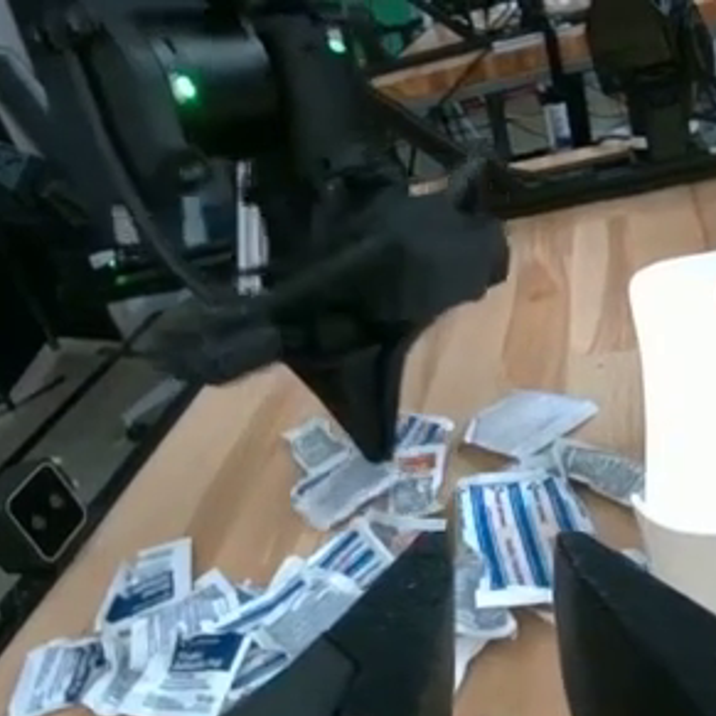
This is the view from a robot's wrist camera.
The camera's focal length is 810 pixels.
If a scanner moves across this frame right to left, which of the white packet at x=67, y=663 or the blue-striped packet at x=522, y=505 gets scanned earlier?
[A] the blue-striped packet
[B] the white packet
[A]
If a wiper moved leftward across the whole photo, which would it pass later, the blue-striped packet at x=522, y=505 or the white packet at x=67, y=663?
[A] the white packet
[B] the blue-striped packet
[A]
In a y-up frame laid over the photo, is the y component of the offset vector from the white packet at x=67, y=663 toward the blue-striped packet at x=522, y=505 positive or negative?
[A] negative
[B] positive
[B]
